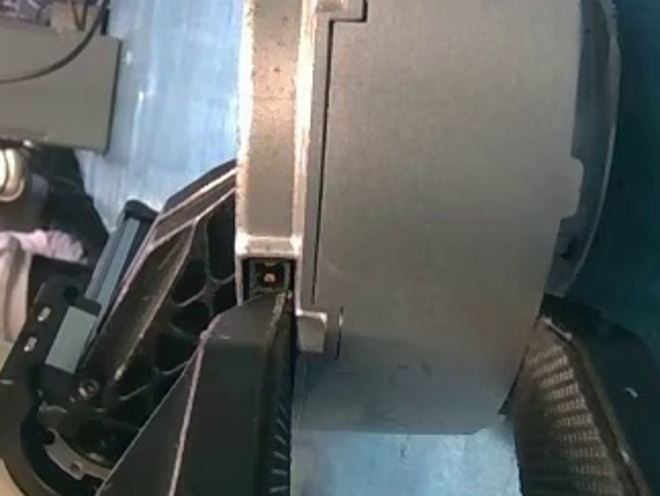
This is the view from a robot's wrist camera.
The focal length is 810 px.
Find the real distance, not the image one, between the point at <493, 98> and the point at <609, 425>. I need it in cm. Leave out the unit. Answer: 3.1
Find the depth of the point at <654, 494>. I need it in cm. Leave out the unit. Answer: 6.2
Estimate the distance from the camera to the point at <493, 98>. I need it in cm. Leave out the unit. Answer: 7.7
